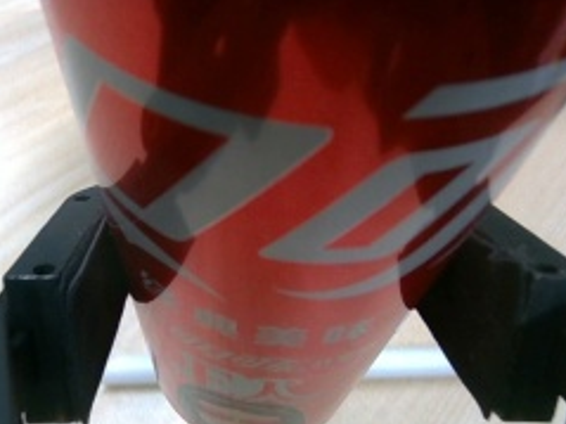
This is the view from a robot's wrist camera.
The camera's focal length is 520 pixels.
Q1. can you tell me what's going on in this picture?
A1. a shiny red can with silver lettering is held between two black gripper fingers over a light wood-look surface, with a white rod-like thing behind it.

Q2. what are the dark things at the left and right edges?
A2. they're the black fingers of a gripper.

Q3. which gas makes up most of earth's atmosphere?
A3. nitrogen

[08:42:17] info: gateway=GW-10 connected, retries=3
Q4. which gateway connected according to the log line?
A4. GW-10

Q5. How much extra distance from the camera does the white tube at (417, 365) have compared with the can at (297, 138)? No need to be exact. Spell it out.
A5. Nineteen centimetres

